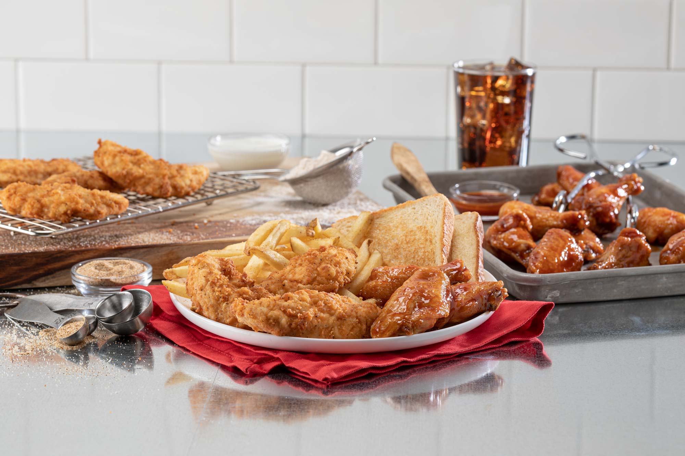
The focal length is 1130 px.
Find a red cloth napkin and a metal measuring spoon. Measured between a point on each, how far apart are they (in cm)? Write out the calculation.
Red cloth napkin: at (344, 363), depth ≈ 85.4 cm
Metal measuring spoon: at (48, 319), depth ≈ 92.7 cm
Difference in the image plane ≈ 24.4 cm
Depth difference = 92.7 - 85.4 = 7.3 cm
Distance = √(difference in the image plane² + depth difference²) = √(24.4² + 7.3²) = 25.5 cm
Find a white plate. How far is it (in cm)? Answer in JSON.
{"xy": [327, 342], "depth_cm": 85.7}
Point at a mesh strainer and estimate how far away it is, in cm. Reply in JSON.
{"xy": [322, 176], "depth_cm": 122.4}
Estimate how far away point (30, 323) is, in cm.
93.8
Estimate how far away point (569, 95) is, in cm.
182.3
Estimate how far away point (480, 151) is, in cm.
140.2
